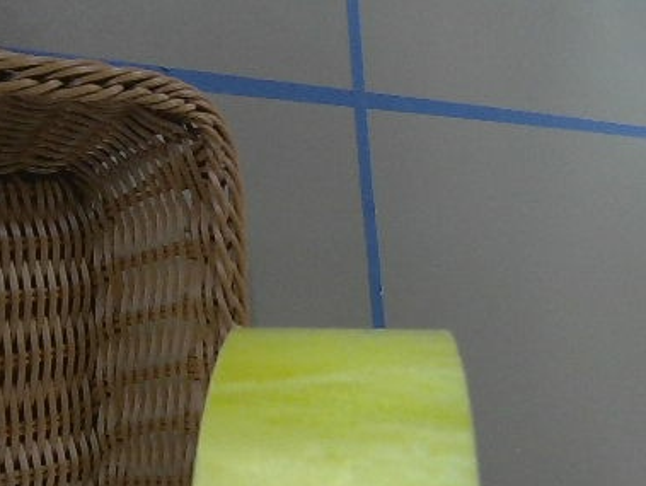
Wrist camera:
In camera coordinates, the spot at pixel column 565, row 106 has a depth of 62.4 cm.
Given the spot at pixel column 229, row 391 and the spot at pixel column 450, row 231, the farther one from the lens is the spot at pixel column 450, row 231.
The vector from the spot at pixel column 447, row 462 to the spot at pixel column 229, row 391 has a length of 4.3 cm.
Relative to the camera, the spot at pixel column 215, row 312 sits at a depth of 30.4 cm.
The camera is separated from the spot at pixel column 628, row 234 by 68.0 cm.
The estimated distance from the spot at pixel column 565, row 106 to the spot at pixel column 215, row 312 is 41.5 cm.
